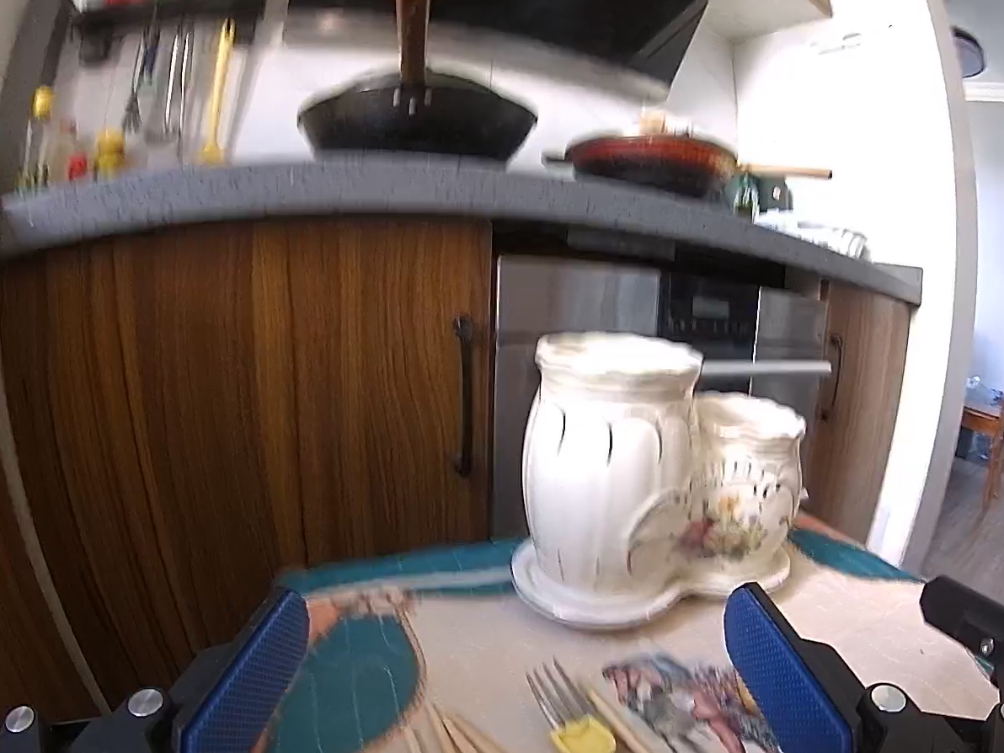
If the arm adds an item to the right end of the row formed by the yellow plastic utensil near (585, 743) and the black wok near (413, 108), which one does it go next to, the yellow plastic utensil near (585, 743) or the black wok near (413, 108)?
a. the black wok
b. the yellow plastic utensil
b
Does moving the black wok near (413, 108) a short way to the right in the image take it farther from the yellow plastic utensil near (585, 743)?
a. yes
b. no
b
